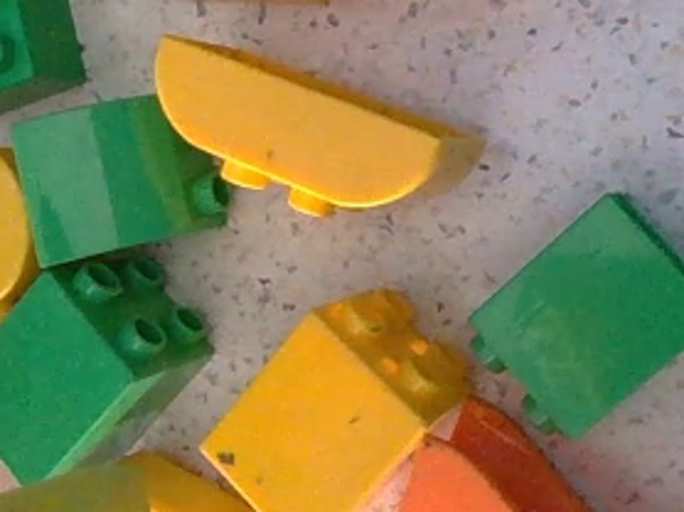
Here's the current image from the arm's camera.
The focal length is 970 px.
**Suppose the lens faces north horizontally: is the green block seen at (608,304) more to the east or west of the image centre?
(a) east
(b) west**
a

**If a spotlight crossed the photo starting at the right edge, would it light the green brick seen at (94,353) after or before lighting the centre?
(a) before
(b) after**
b

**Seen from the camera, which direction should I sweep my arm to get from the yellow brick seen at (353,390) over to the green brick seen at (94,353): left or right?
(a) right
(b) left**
b

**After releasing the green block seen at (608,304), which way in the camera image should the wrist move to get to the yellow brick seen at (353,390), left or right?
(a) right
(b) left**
b

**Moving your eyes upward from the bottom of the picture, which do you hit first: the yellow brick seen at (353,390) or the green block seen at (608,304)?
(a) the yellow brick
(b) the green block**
a

